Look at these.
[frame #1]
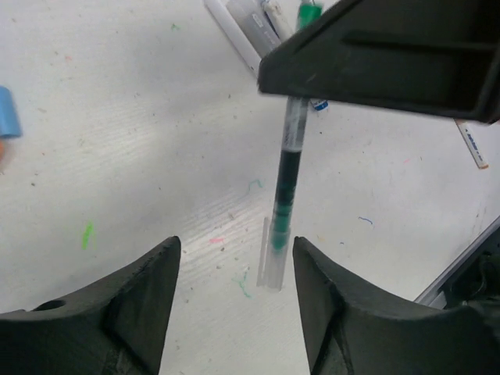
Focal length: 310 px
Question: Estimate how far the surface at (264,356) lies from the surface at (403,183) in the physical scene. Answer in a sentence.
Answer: The distance of the surface at (403,183) from the surface at (264,356) is about 10.5 inches.

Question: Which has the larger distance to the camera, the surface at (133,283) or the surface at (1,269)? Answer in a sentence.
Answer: Ranking the surface at (133,283) and the surface at (1,269) by depth, the farther comes out as the surface at (1,269).

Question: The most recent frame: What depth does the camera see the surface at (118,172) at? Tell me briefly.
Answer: The depth at the surface at (118,172) is 8.8 inches.

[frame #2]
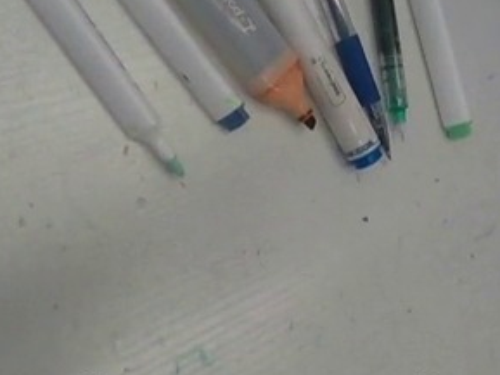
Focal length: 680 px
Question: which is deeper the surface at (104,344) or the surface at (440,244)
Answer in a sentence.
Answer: Of the surface at (104,344) and the surface at (440,244), the one farther from the camera is the surface at (440,244).

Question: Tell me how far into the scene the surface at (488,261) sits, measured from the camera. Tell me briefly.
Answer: The depth at the surface at (488,261) is 12.8 inches.

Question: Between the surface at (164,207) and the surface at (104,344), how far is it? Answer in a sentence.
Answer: The straight-line distance between the surface at (104,344) and the surface at (164,207) is 2.1 inches.

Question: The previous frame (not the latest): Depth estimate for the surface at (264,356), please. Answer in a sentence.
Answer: By my estimate, the surface at (264,356) is 11.0 inches from the camera.

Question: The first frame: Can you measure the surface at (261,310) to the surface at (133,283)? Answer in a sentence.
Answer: The surface at (261,310) and the surface at (133,283) are 8.3 inches apart.

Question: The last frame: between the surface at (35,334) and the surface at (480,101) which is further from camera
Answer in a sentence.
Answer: Looking at the surface at (35,334) and the surface at (480,101), the one further back is the surface at (480,101).

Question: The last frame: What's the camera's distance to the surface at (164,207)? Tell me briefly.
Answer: The surface at (164,207) sits 10.0 inches from the camera.

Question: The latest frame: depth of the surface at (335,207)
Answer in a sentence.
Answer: The picture puts the surface at (335,207) at a depth of 11.3 inches.

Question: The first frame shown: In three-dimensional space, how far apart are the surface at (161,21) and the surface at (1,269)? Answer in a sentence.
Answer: A string stretched from the surface at (161,21) to the surface at (1,269) would measure 8.2 inches.

